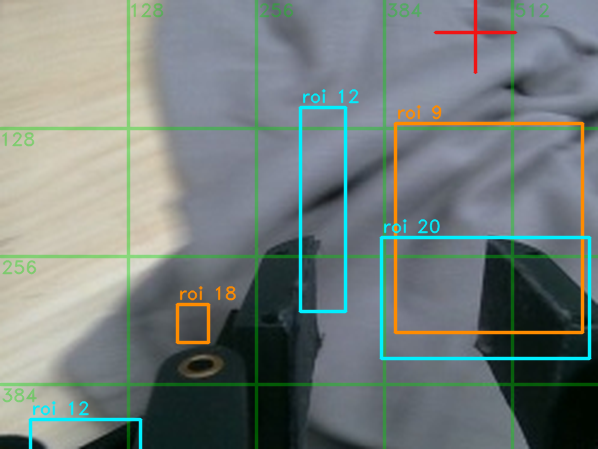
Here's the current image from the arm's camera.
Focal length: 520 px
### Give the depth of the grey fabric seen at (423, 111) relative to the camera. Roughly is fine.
25 cm

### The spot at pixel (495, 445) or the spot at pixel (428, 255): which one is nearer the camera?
the spot at pixel (495, 445)

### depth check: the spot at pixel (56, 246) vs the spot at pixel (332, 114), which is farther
the spot at pixel (332, 114)

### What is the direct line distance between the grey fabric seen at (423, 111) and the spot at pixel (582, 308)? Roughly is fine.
19 cm

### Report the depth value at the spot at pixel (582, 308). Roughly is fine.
7 cm

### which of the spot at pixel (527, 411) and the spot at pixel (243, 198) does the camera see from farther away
the spot at pixel (243, 198)

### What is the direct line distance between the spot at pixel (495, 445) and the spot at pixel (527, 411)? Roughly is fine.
10 cm

